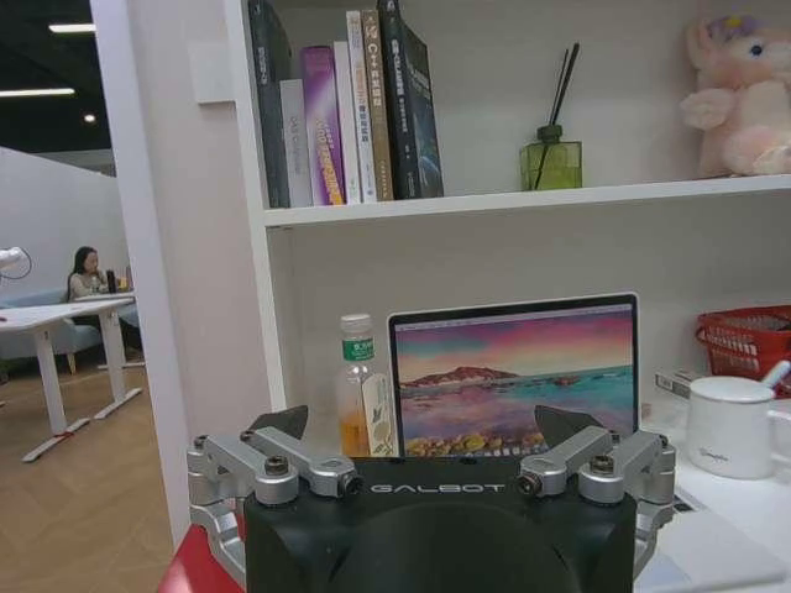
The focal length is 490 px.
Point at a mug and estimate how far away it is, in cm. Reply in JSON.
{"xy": [732, 414], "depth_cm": 54.1}
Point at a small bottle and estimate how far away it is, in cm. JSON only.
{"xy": [550, 161], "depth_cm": 79.5}
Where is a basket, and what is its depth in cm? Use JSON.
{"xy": [745, 340], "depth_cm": 76.7}
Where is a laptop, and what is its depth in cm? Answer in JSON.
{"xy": [473, 370], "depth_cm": 56.6}
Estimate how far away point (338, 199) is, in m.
0.638
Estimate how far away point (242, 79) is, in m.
0.508
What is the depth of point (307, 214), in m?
0.574
